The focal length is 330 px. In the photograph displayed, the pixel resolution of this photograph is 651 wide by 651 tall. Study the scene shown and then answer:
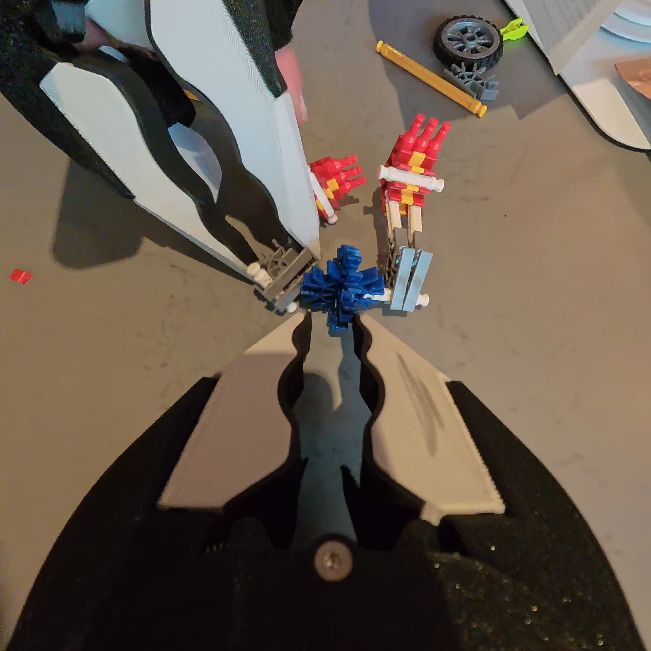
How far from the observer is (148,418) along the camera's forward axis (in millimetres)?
152

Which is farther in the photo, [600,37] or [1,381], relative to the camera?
[600,37]

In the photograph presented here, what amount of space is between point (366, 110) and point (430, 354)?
0.163 metres

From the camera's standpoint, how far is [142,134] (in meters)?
0.127

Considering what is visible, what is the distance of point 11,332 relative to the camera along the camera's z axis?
0.170m

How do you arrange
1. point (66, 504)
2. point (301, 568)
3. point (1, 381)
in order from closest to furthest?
1. point (301, 568)
2. point (66, 504)
3. point (1, 381)

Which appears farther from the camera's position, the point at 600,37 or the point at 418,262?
the point at 600,37

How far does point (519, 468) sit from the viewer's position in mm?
67

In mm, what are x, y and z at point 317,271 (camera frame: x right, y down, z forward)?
(-3, -22, 142)

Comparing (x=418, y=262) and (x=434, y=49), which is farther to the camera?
(x=434, y=49)

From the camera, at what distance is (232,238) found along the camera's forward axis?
0.515 ft

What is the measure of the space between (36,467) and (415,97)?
289 mm

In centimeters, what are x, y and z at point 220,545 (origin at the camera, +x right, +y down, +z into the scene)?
(-2.0, 4.1, 5.9)

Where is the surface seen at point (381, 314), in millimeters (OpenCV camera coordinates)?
(29, -5, 169)

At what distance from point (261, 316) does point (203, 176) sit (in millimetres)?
71

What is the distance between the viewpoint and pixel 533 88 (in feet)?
0.731

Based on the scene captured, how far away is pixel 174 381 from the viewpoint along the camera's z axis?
0.159m

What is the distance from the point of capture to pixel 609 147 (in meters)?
0.203

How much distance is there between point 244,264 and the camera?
157 mm

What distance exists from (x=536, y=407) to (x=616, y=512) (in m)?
0.052

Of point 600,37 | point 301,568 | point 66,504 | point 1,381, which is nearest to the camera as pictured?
point 301,568

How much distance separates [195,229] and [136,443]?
0.327ft
